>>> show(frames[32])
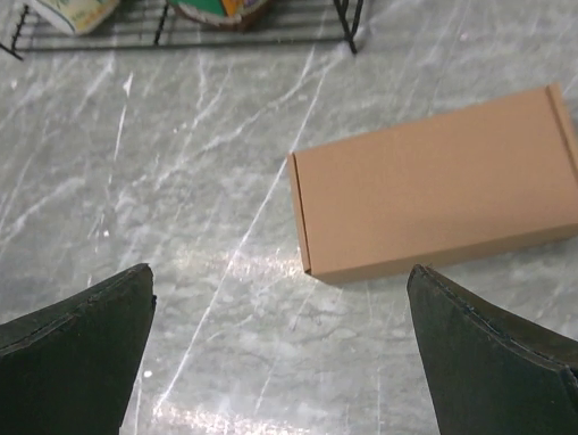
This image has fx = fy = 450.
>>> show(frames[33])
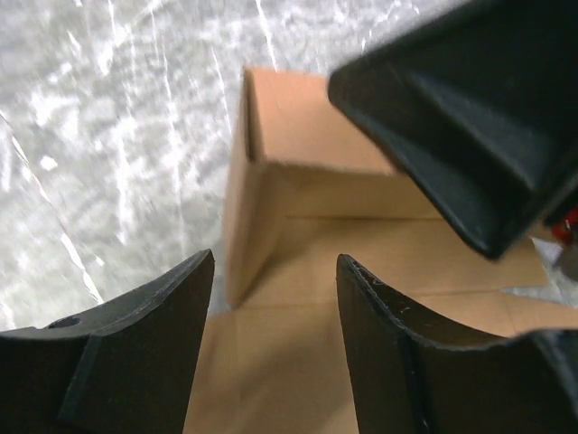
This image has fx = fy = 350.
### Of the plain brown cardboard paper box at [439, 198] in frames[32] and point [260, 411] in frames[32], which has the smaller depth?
the plain brown cardboard paper box at [439, 198] in frames[32]

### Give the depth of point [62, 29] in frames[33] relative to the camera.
8.6 inches

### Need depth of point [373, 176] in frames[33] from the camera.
4.5 inches

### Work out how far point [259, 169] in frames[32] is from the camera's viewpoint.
15.6 inches

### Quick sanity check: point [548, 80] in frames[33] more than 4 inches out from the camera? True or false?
false

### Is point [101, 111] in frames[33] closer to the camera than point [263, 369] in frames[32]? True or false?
true

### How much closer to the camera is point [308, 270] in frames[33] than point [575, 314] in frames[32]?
3.5 inches

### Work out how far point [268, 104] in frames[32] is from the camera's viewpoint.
16.2 inches

